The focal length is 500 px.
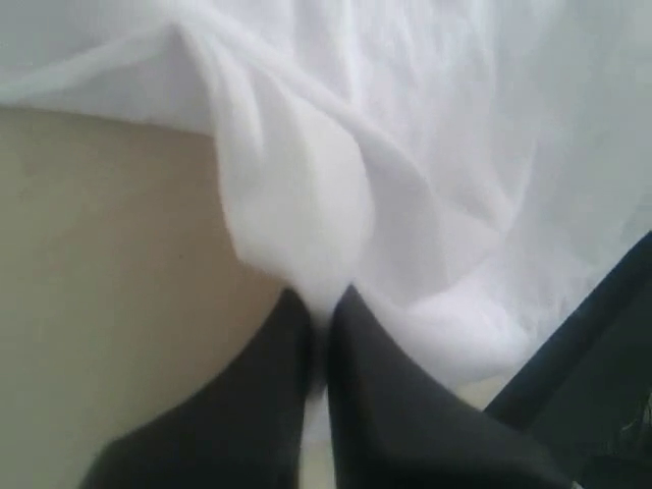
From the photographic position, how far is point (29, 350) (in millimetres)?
136

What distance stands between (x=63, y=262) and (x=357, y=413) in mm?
102

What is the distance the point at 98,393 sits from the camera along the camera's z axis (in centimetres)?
14.9

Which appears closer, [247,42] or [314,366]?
[314,366]

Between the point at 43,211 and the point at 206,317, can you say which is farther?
the point at 206,317

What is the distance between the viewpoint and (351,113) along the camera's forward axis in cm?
19.8

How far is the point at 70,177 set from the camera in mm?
136

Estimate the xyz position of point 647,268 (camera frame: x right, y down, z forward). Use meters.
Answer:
(0.250, 0.036, 0.392)

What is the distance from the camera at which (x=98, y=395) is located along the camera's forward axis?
0.490 ft

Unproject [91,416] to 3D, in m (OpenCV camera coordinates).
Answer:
(-0.069, 0.057, 0.149)

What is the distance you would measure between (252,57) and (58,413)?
123mm

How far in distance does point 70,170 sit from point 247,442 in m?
0.105

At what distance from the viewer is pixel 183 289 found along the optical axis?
0.159 m

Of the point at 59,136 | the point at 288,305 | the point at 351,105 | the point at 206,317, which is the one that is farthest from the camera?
the point at 351,105

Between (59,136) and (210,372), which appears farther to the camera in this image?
(210,372)

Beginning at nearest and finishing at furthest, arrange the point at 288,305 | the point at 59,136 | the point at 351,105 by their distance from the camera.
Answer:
the point at 288,305
the point at 59,136
the point at 351,105

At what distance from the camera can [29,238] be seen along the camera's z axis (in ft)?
0.433

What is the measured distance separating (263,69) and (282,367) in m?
0.118

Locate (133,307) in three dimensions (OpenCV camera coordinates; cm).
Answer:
(-5.7, 2.5, 15.1)

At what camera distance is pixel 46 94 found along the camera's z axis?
0.427ft

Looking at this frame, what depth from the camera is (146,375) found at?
15.7 centimetres

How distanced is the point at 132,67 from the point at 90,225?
46mm
